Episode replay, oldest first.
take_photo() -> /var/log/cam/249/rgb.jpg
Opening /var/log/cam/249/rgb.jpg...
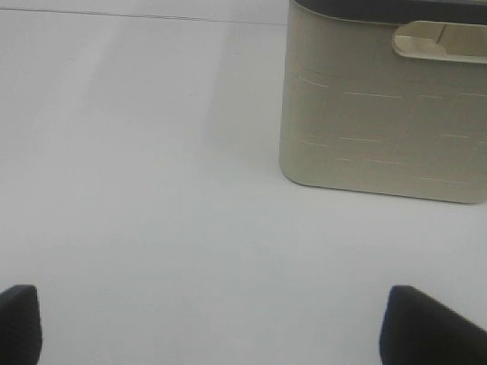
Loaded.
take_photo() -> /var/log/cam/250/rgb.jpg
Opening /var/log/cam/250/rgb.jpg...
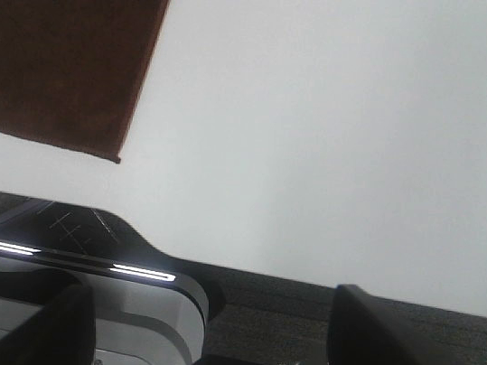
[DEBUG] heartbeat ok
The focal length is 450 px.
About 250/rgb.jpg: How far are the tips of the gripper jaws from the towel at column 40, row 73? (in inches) 10.7 in
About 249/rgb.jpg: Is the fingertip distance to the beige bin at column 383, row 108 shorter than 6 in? nope
